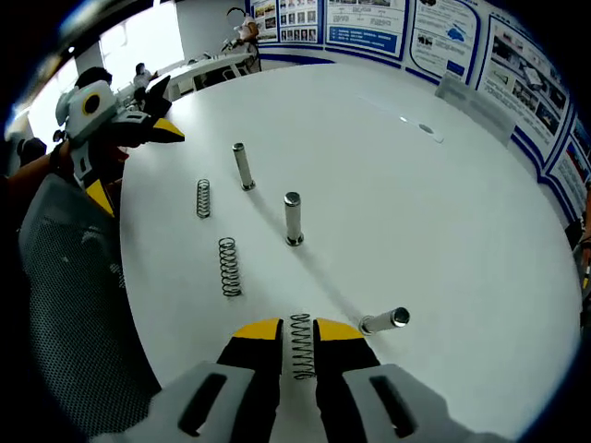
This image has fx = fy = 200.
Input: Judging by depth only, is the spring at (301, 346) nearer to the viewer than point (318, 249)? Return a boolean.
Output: True
